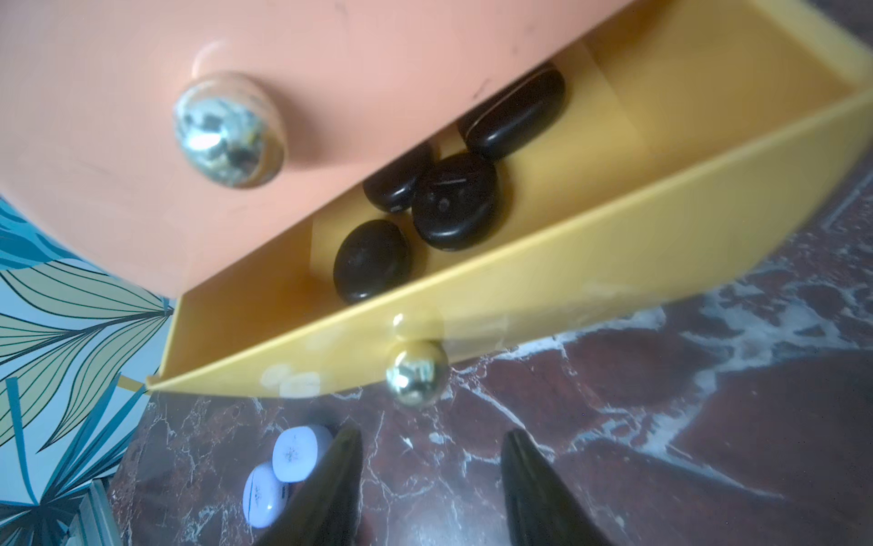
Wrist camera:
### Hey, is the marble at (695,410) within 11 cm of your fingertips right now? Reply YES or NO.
NO

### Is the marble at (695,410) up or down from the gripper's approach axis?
down

